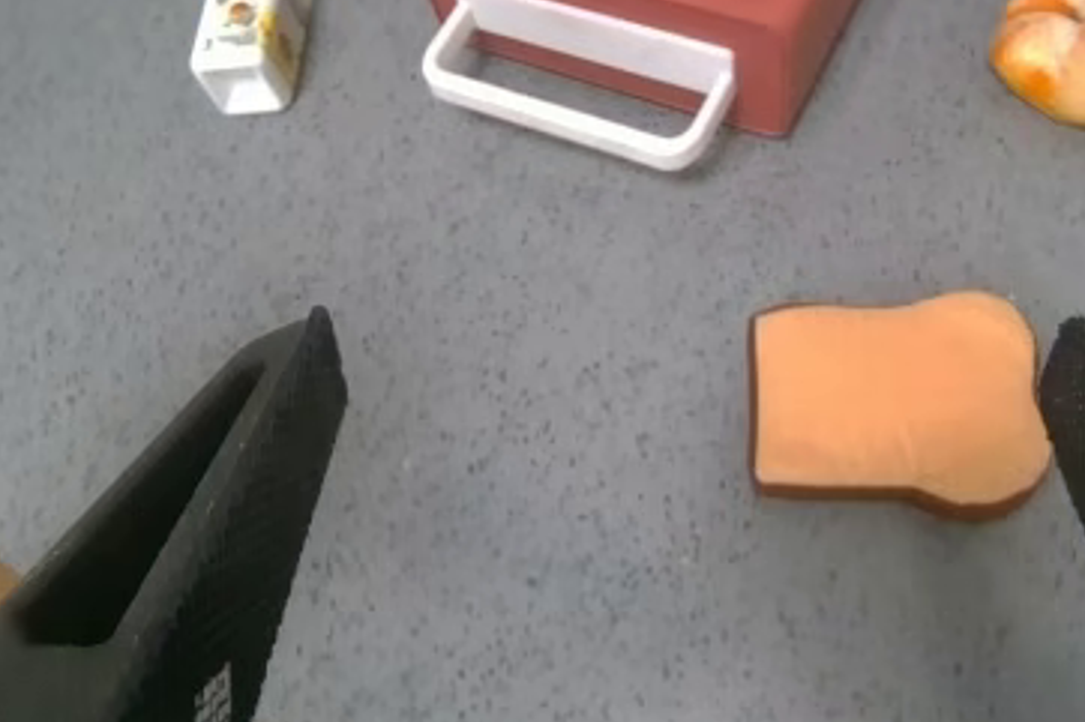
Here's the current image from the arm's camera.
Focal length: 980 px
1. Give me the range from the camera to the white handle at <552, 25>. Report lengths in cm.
That's 47.0 cm.
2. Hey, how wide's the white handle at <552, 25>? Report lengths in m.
Around 0.062 m across.
